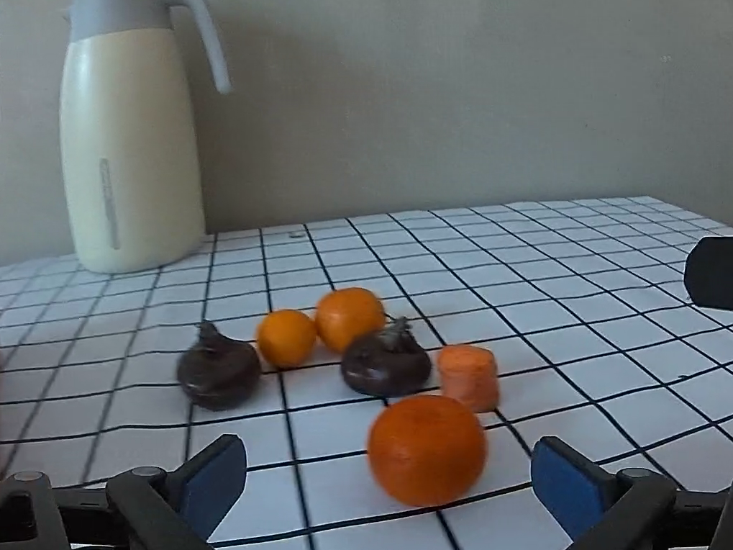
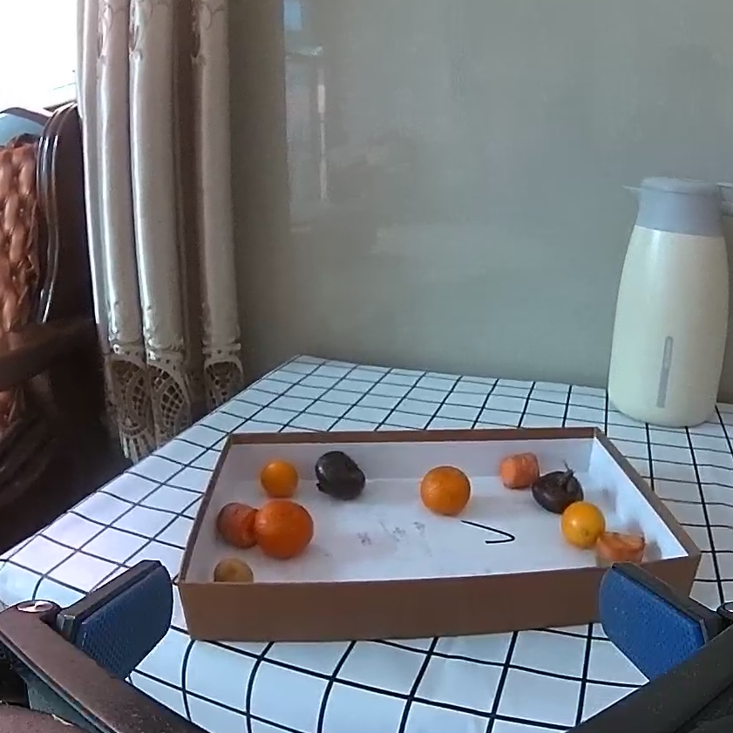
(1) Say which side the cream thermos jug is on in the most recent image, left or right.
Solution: Right.
